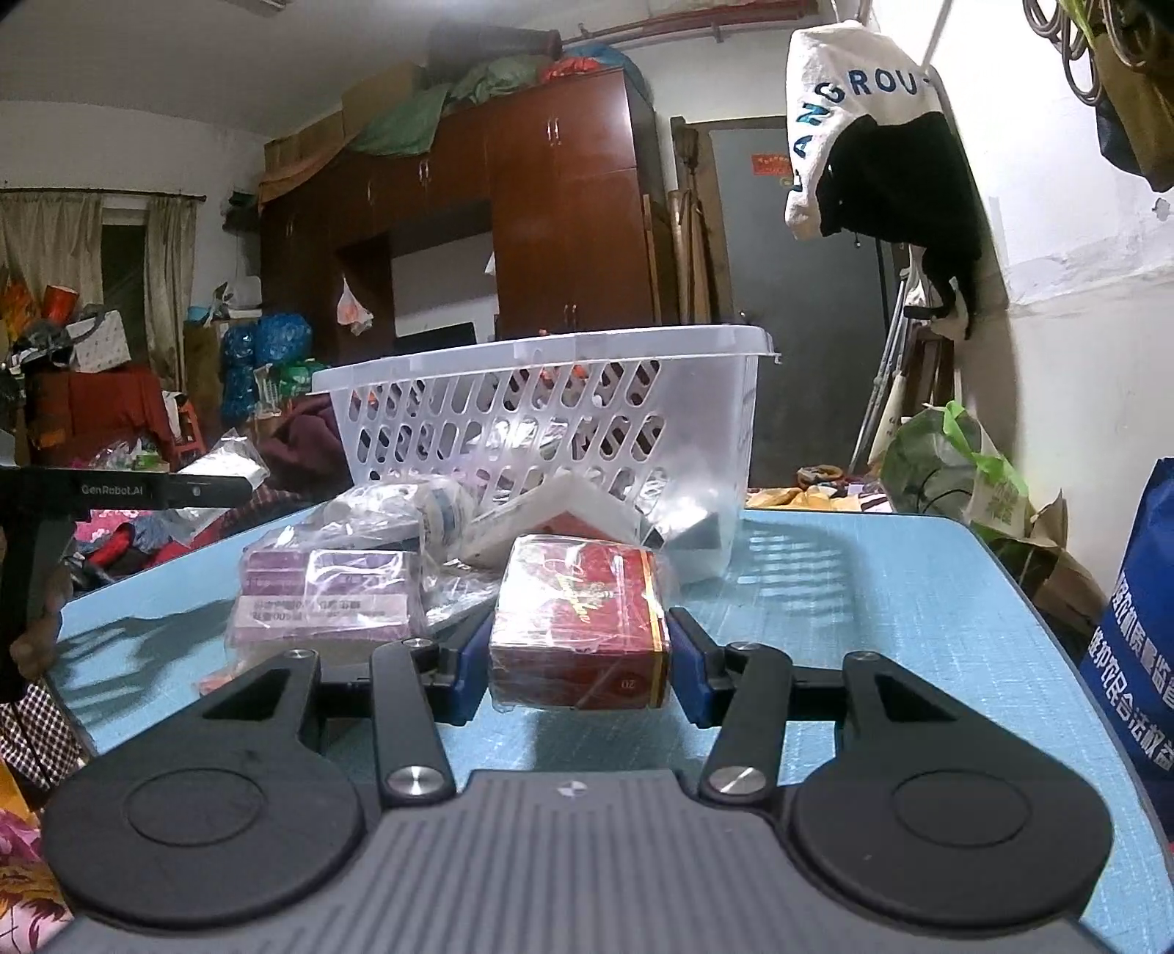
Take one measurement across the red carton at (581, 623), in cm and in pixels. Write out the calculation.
Physical size ≈ 3.8 cm
Opposite edges: (495, 620), (665, 626)
Size in pixels = √((665 - 495)² + (626 - 620)²) = 170 px
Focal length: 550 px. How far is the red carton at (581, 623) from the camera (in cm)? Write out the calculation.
Distance = focal length × physical size / size in pixels = 550 × 3.8 / 170 = 12.3 cm
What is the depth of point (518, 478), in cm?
28.8
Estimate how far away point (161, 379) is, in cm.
288.1
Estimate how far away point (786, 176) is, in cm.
223.5
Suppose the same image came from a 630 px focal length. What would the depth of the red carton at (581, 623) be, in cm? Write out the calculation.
Distance = focal length × physical size / size in pixels = 630 × 3.8 / 170 = 14.1 cm
